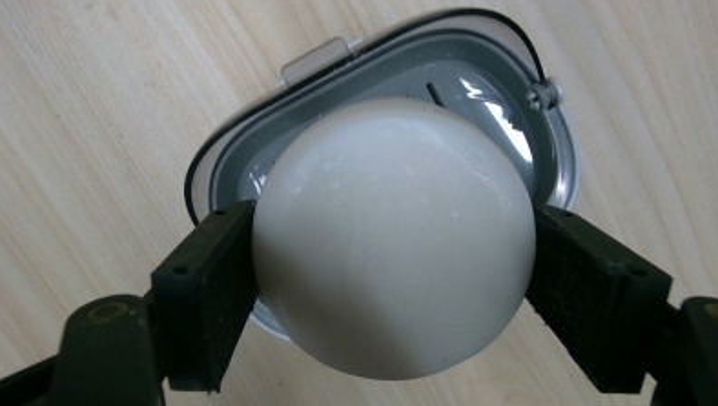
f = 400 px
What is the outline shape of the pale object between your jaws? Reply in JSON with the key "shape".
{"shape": "round"}

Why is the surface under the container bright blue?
The surface isn't bright blue; it is a pale wood-grain colour.

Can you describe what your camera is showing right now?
My two dark gripper jaws are on either side of a smooth, rounded, off-white object. Behind it is a grey container with a shiny interior and a dark curved rim or handle. The container rests on a surface with a pale wood grain.

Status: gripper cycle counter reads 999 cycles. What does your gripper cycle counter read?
My gripper cycle counter reads 999 cycles.

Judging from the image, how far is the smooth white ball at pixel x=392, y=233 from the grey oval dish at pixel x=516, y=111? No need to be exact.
112 mm

